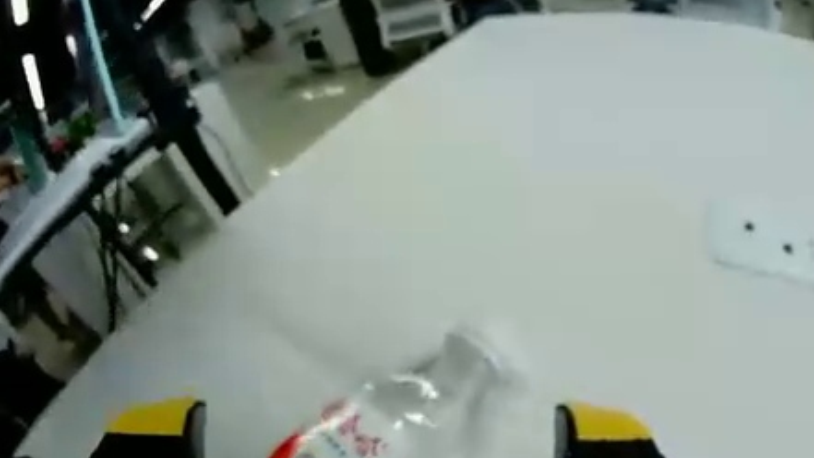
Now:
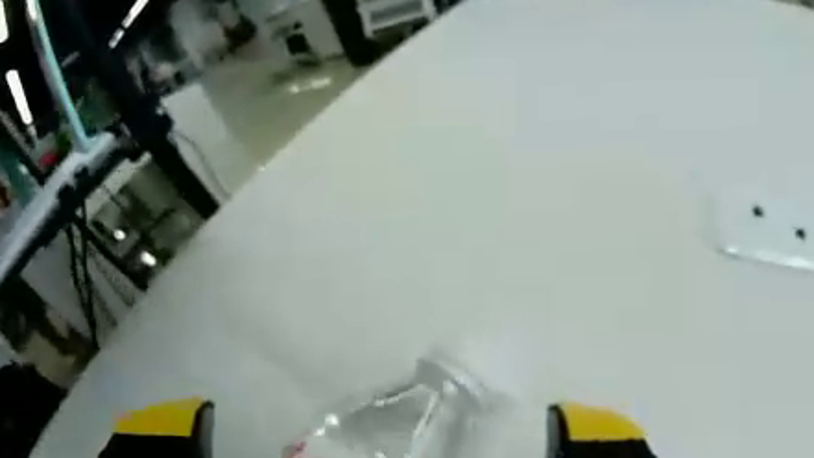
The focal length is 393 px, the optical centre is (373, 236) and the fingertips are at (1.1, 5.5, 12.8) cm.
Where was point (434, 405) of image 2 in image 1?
[459, 376]
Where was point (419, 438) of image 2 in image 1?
[445, 406]
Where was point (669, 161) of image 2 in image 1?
[670, 177]
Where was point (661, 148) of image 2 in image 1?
[664, 166]
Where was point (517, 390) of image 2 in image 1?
[531, 365]
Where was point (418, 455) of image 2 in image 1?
[445, 418]
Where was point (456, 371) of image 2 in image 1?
[482, 345]
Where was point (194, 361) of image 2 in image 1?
[219, 342]
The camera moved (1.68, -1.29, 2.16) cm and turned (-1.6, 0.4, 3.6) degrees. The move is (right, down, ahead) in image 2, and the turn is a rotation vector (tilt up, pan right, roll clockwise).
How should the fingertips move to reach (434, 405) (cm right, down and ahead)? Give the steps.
In image 1: (459, 376)
Lens distortion: small
Corrected for the turn = (459, 376) rotated by (1.6, -0.4, -3.6) degrees = (464, 358)
Disparity in y = 358 − 405 = -47 px
Pixels from centre = 358 − 236 = 122 px
Depth = (focal length × move down − pixels from centre × move ahead) / disparity = (393 × (-1.29) − 122 × 2.16) / (-47) = (-506.97 − 263.52) / (-47) = -770.49 / (-47) = 16.4 cm
Right of the camera ≈ 2.8 cm
Down from the camera ≈ 7.6 cm
Offset = (right, down, depth) − fingertips = (2.8, 7.6, 16.4) − (1.1, 5.5, 12.8) = (1.7, 2.1, 3.6) cm
Would closing now pinch that exact spot? no
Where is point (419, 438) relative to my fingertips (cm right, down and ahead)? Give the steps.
In image 1: (445, 406)
Lens distortion: too large to triangulate
Depth by eye ≈ 16.1 cm
Right of the camera ≈ 2.1 cm
Down from the camera ≈ 9.2 cm
Offset = (right, down, depth) − fingertips = (2.1, 9.2, 16.1) − (1.1, 5.5, 12.8) = (1.0, 3.7, 3.3) cm
Would closing now pinch that exact spot? no
